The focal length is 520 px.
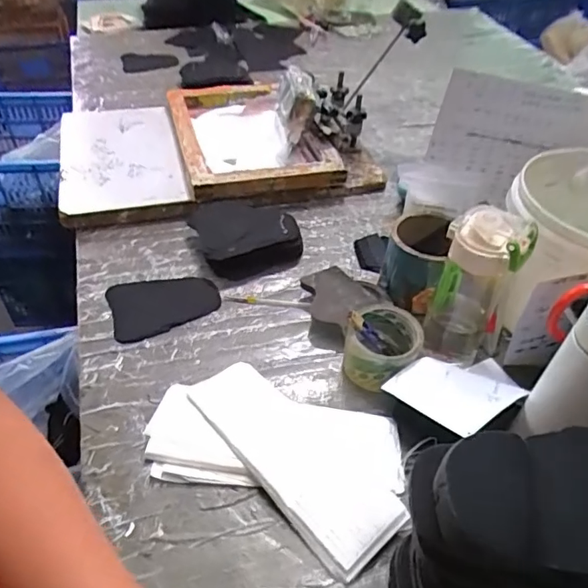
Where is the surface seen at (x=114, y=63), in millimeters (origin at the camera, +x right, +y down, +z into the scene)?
(-418, -538, 1217)

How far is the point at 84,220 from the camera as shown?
801 millimetres

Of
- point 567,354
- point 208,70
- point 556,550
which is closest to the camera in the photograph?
point 556,550

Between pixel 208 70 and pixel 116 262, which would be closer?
pixel 116 262

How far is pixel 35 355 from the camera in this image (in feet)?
2.71

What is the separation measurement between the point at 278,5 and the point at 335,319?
3.906 feet

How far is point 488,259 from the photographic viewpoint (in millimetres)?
533

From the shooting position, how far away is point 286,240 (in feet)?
2.57

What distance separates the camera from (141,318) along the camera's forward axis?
708mm

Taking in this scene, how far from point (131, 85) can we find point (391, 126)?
1.904 ft

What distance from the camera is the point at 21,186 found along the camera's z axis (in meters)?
1.31

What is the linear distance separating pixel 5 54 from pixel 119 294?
197.4cm

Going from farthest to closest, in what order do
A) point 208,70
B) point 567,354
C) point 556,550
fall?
point 208,70, point 567,354, point 556,550

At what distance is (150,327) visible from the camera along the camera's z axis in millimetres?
703

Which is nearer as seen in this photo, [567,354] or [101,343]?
[567,354]

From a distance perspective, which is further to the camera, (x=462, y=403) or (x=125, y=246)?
(x=125, y=246)

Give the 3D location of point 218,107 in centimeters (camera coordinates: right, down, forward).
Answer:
(-15.3, -37.7, 105.5)

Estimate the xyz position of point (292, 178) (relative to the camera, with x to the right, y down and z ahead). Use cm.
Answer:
(-0.3, -19.4, 87.8)

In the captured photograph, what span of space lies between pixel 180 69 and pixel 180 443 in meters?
0.92

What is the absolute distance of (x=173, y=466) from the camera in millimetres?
549

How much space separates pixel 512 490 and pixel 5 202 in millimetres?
1367

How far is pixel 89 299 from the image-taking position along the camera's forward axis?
0.72 metres

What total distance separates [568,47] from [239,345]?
7.499 ft
